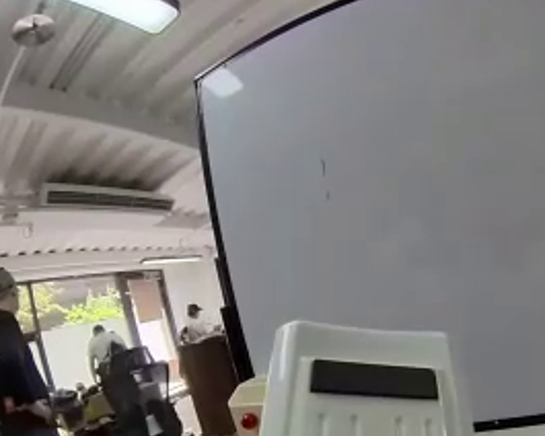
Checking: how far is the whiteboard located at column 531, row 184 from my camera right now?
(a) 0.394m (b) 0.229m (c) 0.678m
(a)
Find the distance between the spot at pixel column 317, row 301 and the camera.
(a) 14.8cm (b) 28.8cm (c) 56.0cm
(c)
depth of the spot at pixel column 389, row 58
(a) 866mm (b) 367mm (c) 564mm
(c)
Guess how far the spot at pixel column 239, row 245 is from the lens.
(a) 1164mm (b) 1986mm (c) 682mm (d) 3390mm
(c)
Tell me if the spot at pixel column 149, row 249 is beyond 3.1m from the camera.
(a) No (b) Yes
(b)
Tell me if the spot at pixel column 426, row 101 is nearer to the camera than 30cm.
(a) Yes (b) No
(b)
